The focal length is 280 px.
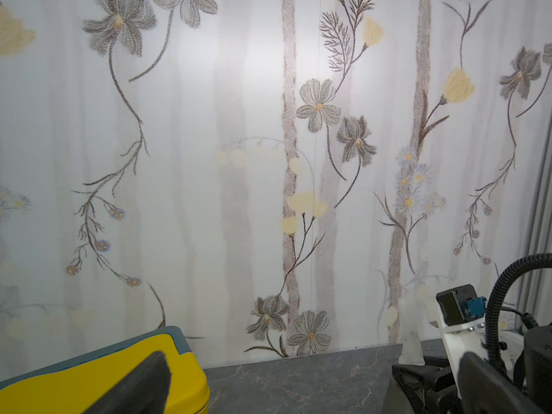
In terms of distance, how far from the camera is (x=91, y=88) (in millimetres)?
516

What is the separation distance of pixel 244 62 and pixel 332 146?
0.224 metres

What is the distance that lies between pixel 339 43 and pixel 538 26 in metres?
0.470

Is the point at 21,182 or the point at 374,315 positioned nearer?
the point at 21,182

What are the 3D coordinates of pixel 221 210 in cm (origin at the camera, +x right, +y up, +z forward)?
(-10.2, -0.7, 57.1)

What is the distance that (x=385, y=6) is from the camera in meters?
0.541

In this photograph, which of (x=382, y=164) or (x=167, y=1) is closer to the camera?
(x=167, y=1)

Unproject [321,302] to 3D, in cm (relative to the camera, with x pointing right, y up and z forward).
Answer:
(10.6, -20.2, 61.8)

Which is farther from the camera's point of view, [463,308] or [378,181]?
[378,181]

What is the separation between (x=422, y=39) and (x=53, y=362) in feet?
3.051

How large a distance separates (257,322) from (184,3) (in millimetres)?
581

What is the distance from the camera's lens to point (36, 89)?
508 mm

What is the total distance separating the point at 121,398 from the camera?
0.250ft

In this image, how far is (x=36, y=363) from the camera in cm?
57.3

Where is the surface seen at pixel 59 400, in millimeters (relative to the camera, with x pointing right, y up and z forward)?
(-224, -191, 330)

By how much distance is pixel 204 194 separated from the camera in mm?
562

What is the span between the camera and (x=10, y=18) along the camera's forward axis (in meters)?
0.491

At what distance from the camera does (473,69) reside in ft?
1.863

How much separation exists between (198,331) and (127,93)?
1.442 feet

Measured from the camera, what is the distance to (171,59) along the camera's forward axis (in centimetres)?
52.5

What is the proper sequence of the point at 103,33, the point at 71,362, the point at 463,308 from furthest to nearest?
the point at 103,33 → the point at 71,362 → the point at 463,308

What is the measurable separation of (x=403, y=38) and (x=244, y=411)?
728mm

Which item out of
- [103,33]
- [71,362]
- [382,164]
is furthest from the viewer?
[382,164]
